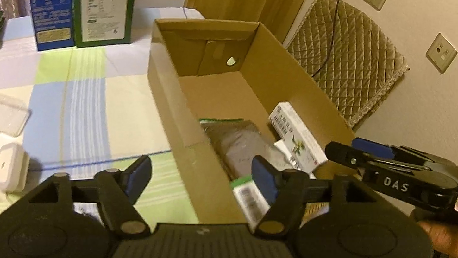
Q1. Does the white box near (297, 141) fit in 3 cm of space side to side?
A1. No.

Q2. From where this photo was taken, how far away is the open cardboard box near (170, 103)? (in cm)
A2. Approximately 31.2 cm.

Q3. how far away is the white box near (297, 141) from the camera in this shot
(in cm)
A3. Approximately 34.9 cm.

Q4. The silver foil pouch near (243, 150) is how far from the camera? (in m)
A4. Approximately 0.317 m.

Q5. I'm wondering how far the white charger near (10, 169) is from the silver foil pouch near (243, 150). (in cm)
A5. Approximately 31.0 cm.

